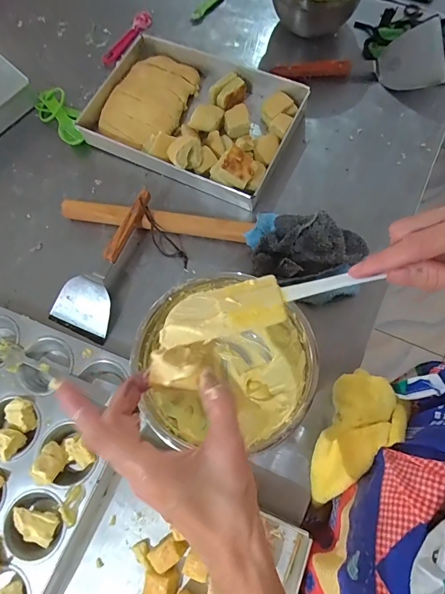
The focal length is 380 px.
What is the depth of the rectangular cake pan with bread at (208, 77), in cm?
59.9
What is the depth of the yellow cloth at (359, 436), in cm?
40.2
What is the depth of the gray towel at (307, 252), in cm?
51.0
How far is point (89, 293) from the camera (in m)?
0.515
